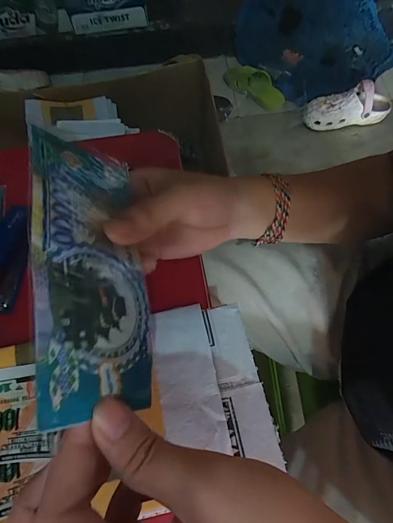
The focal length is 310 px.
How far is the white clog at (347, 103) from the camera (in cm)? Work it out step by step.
Opposite edges: (306, 126), (385, 96)
Actual size ≈ 24.9 cm
Apparent size = sqrt((385 - 306)^2 + (126 - 96)^2) = 85 px
Depth = focal length * actual size / apparent size = 310 * 24.9 / 85 = 90.8 cm
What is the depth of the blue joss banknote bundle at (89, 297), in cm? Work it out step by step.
Opposite edges: (41, 127), (57, 431)
Actual size ≈ 15.5 cm
Apparent size = sqrt((57 - 41)^2 + (431 - 127)^2) = 304 px
Depth = focal length * actual size / apparent size = 310 * 15.5 / 304 = 15.8 cm
